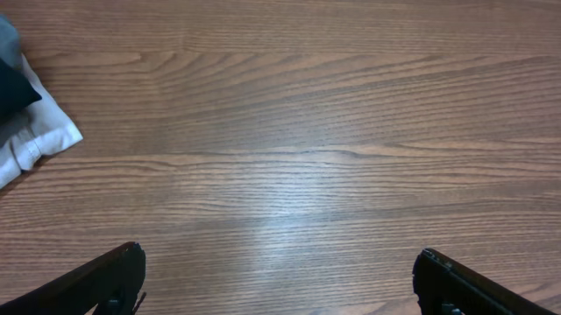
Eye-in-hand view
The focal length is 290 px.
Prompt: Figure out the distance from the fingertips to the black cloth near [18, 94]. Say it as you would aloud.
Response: nine inches

